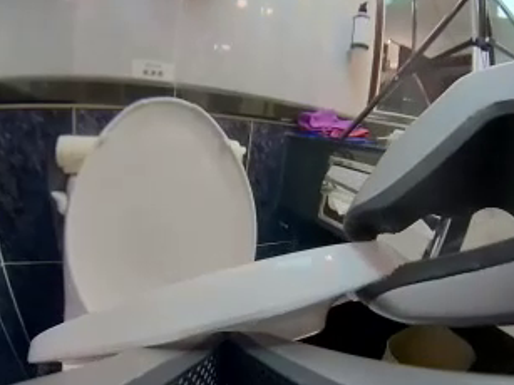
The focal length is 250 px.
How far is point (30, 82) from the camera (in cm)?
45.8
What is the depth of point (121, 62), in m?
0.524
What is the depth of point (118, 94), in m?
0.545
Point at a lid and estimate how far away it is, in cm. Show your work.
Pixel: (161, 200)
Opposite edges: (65, 224), (242, 166)
Size in pixels = √((242 − 65)² + (224 − 166)²) = 186 px
True size ≈ 33.5 cm
Depth = focal length × true size ÷ size in pixels = 250 × 33.5 ÷ 186 = 45.0 cm
